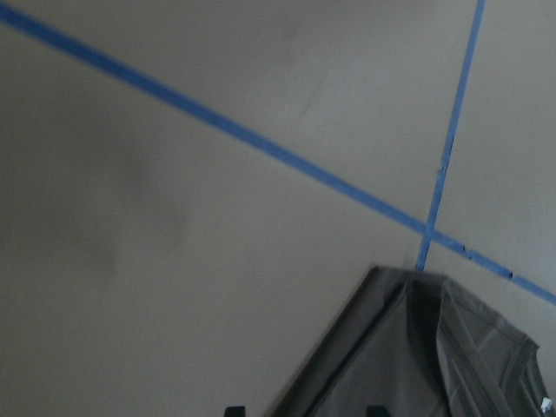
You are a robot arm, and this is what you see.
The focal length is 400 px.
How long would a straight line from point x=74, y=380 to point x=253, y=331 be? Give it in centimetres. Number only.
10.8
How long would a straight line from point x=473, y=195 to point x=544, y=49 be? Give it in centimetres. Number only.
24.7
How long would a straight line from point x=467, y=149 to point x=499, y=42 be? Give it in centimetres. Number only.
14.9
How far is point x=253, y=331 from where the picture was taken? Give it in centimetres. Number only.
27.1
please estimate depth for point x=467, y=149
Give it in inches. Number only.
15.7
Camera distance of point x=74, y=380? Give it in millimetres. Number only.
219
